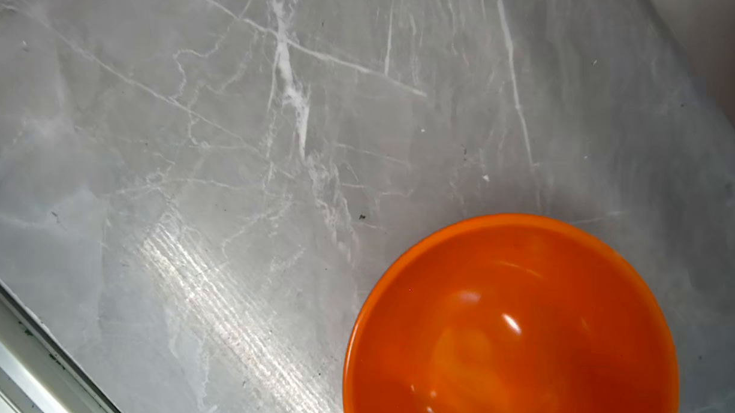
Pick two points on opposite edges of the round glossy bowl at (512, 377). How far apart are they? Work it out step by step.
Real span ≈ 11.1 cm
Edge pixels: (343, 373), (679, 398)
Span in the image = √((679 − 343)² + (398 − 373)²) = 337 px
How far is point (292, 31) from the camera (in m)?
0.189
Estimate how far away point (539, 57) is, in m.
0.188
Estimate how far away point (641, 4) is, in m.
0.186
